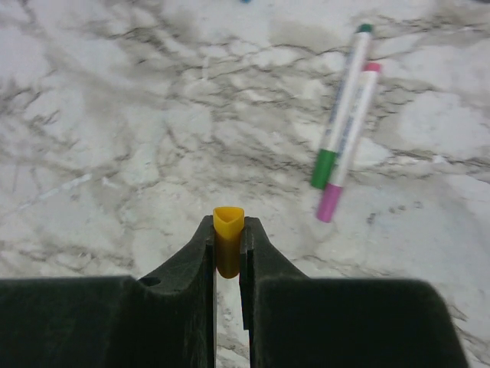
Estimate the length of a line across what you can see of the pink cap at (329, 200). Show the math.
Real size ≈ 2.9 cm
Endpoints: (322, 220), (335, 185)
Apparent size = √((335 - 322)² + (220 - 185)²) = 37 px
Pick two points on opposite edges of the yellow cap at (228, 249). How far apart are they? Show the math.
Real size ≈ 3.2 cm
Endpoints: (228, 207), (228, 277)
Apparent size = 277 - 207 = 70 px
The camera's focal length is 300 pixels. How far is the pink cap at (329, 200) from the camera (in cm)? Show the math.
Distance from the camera = focal length · real size / apparent size = 300 · 2.9 / 37 = 23.5 cm
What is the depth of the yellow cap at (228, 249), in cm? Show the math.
Distance from the camera = focal length · real size / apparent size = 300 · 3.2 / 70 = 13.7 cm
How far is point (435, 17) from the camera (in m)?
0.211
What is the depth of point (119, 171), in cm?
27.0
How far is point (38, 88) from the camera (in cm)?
27.2
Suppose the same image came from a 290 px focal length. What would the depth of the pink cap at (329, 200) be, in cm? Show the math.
Distance from the camera = focal length · real size / apparent size = 290 · 2.9 / 37 = 22.7 cm
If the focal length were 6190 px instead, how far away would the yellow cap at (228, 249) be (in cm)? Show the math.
Distance from the camera = focal length · real size / apparent size = 6190 · 3.2 / 70 = 283.0 cm
